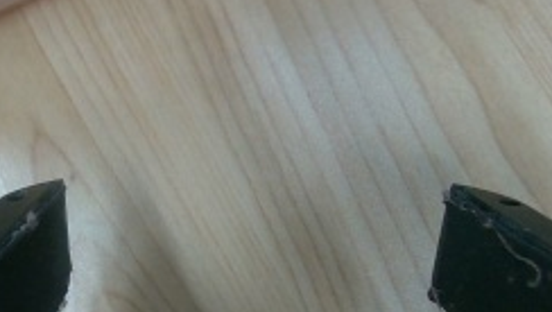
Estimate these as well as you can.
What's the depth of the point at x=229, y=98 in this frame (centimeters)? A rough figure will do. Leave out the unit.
14
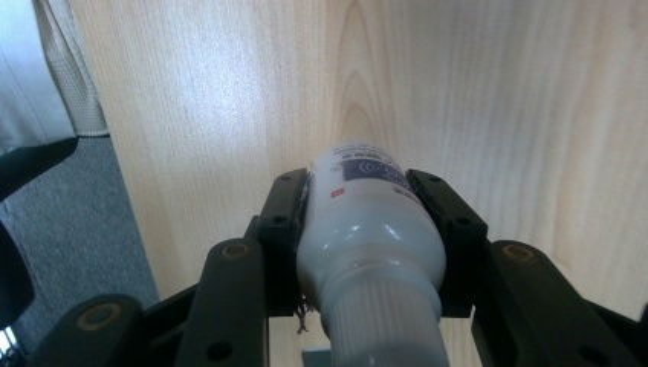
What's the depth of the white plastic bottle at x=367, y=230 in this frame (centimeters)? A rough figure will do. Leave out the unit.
7
